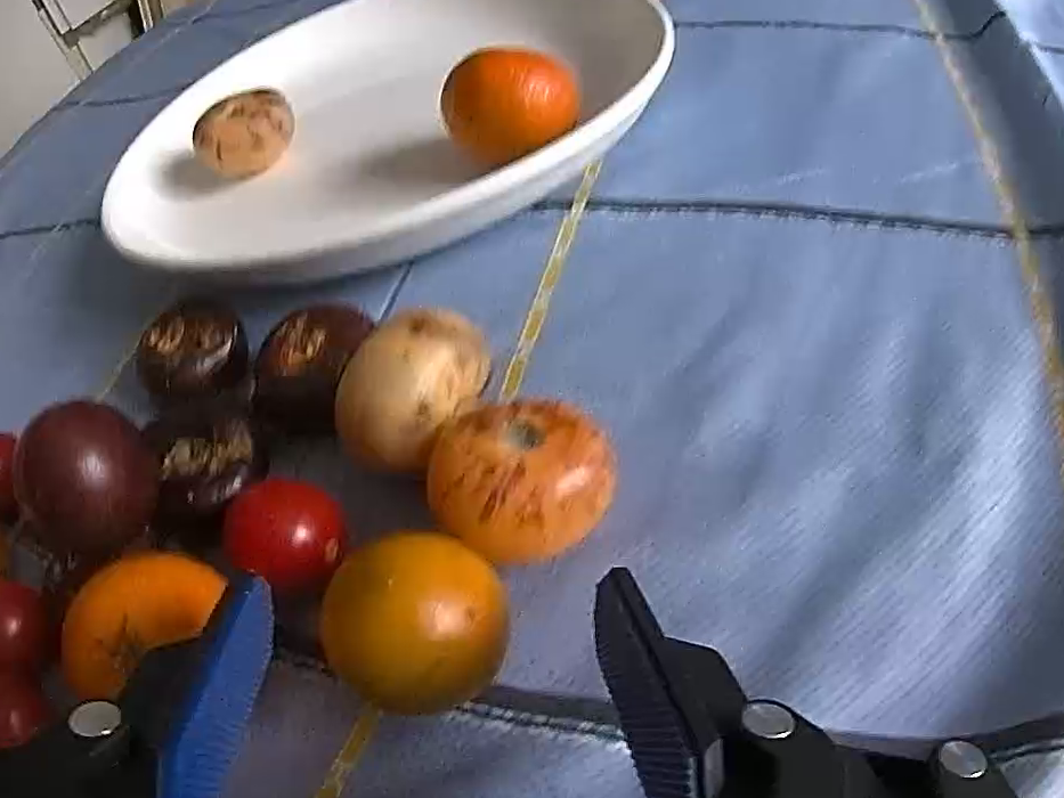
A person stands in front of the camera, facing it. Which of their hands, right or left, is farther from the tan speckled fruit near [244, 133]?
Options: left | right
Answer: left
If a cursor that belongs on the orange fruit near [415, 621] sat on the tan speckled fruit near [244, 133] instead, which way would it be off, left or right?
Options: right | left
Answer: left
